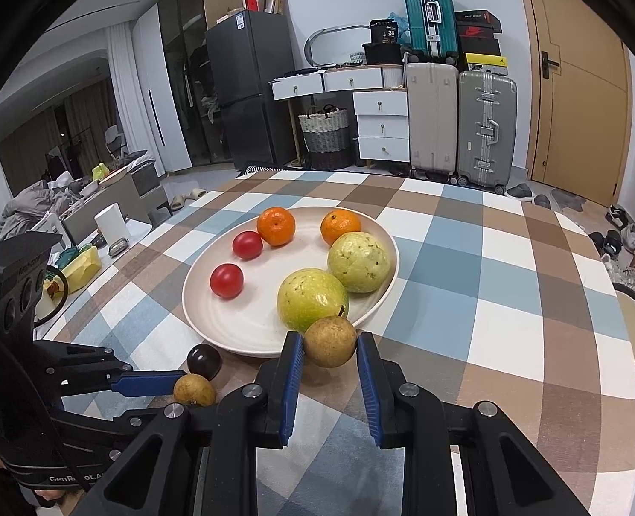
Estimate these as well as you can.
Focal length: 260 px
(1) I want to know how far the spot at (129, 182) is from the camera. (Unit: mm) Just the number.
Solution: 971
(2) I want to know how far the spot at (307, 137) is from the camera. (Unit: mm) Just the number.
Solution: 2047
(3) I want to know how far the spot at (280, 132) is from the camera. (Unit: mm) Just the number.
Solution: 2254
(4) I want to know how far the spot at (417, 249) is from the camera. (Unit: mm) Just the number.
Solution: 228
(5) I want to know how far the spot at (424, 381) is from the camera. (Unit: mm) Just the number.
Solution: 129
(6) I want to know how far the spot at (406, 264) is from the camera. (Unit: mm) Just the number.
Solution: 214
